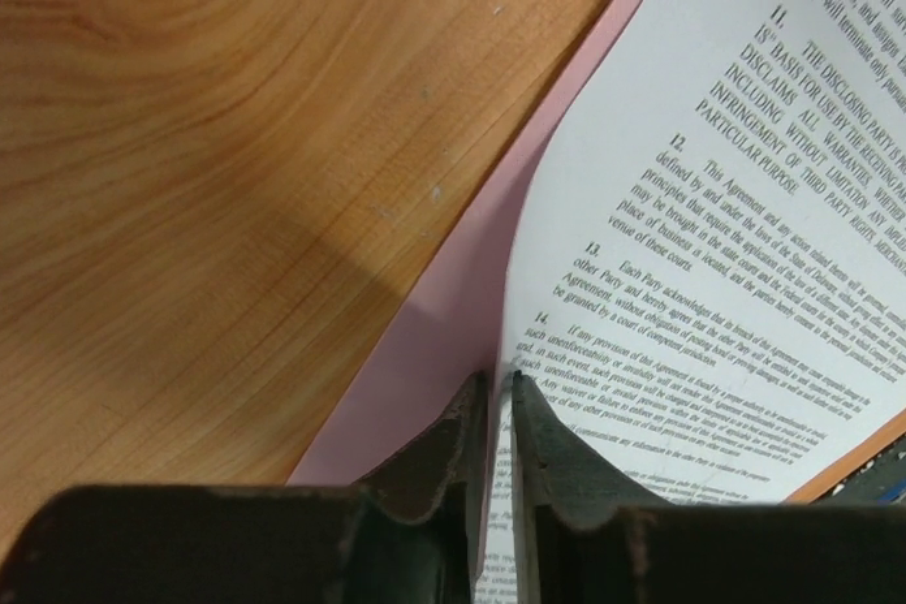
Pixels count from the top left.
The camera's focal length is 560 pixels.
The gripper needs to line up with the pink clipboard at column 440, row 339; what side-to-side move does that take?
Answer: 0.014 meters to the left
